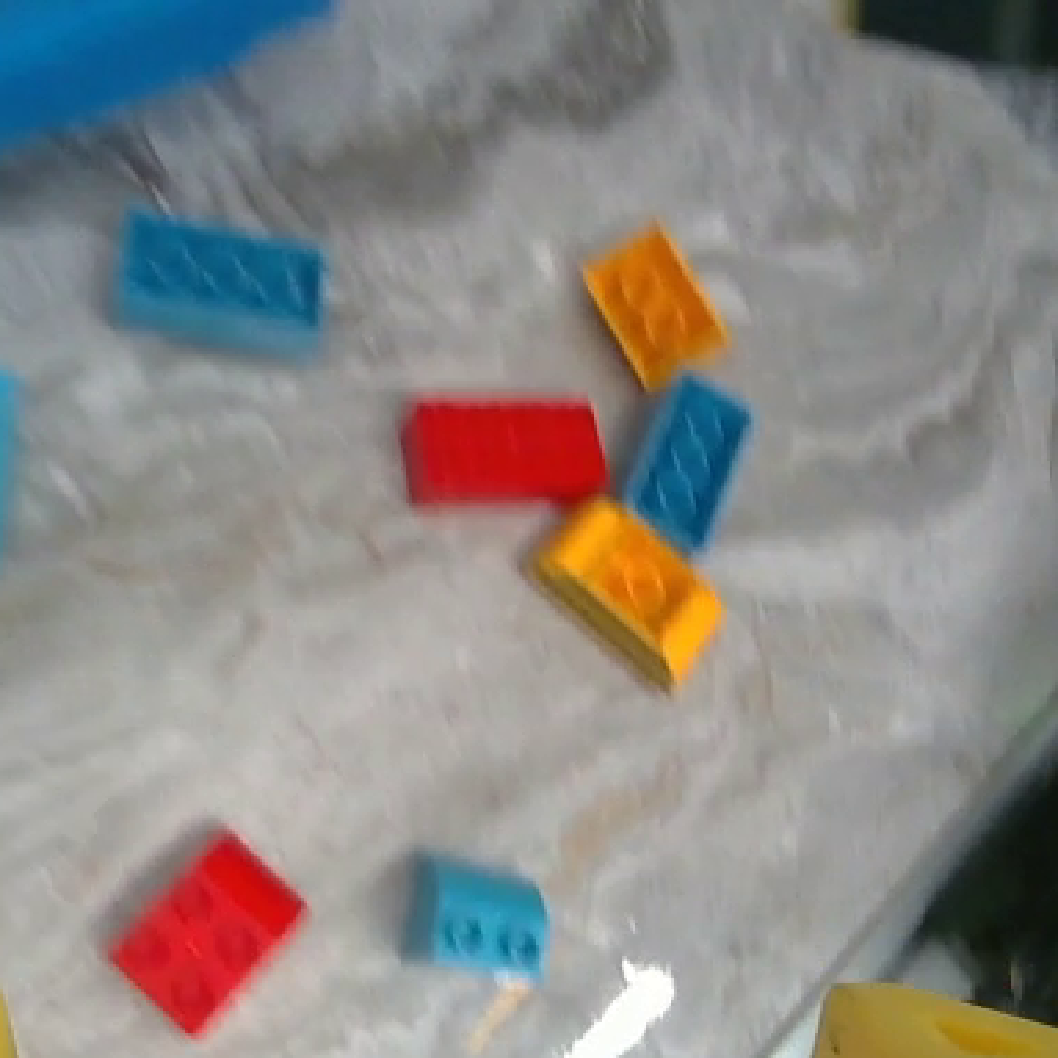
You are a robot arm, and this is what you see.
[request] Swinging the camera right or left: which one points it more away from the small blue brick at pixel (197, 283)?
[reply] Right
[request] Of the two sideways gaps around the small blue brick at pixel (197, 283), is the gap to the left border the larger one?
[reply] No
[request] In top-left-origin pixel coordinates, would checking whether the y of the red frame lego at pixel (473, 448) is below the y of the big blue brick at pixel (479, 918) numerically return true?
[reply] Yes
